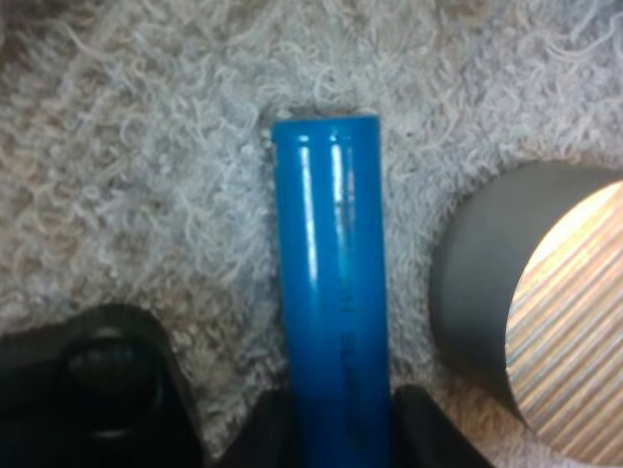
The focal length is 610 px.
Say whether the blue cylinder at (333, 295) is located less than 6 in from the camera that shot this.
yep

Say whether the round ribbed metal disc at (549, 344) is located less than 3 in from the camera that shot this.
nope

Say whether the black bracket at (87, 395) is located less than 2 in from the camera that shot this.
nope

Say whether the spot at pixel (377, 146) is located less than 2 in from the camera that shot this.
nope

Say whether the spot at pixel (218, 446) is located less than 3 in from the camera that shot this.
nope

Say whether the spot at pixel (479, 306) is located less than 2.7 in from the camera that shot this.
nope

